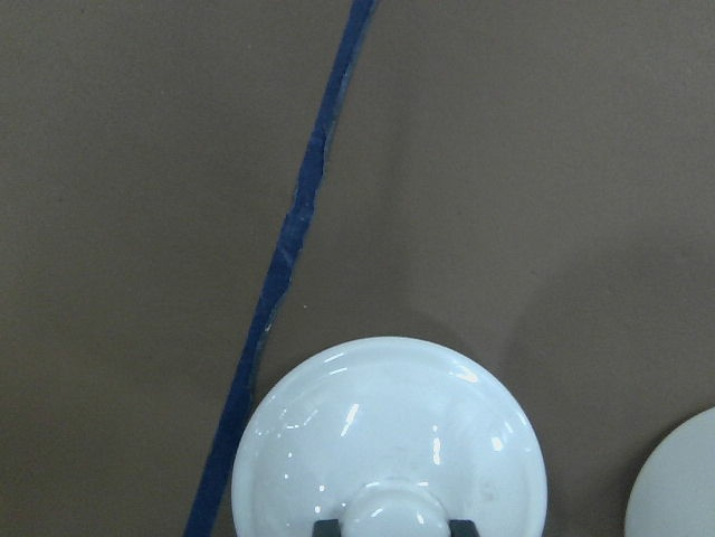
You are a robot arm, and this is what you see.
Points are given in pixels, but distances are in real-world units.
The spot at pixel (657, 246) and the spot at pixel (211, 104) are 0.17 m apart.
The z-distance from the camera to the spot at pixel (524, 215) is 0.19 m.
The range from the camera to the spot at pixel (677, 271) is 0.19 m.
